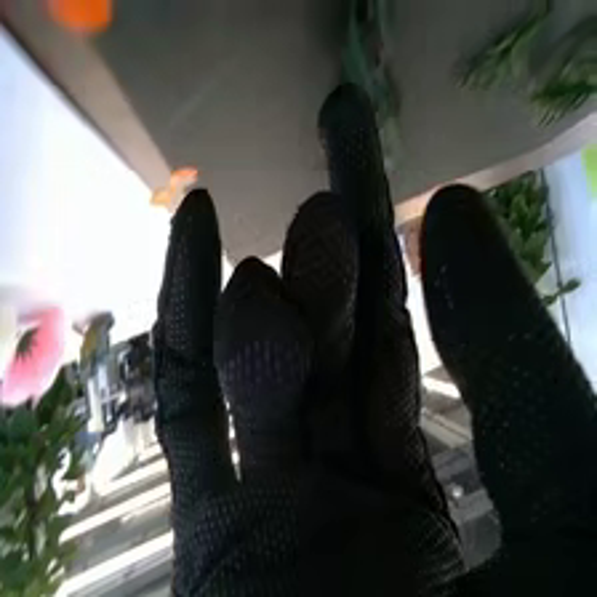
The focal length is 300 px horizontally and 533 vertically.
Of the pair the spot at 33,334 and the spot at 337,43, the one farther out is the spot at 33,334.
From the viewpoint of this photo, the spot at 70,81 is nine centimetres away.
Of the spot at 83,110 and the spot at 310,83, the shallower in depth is the spot at 83,110.
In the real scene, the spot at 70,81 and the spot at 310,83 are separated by eight centimetres, point to point.
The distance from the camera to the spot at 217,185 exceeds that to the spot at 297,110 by three centimetres.
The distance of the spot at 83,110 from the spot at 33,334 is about nineteen centimetres.
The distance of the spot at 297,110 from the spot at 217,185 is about six centimetres.
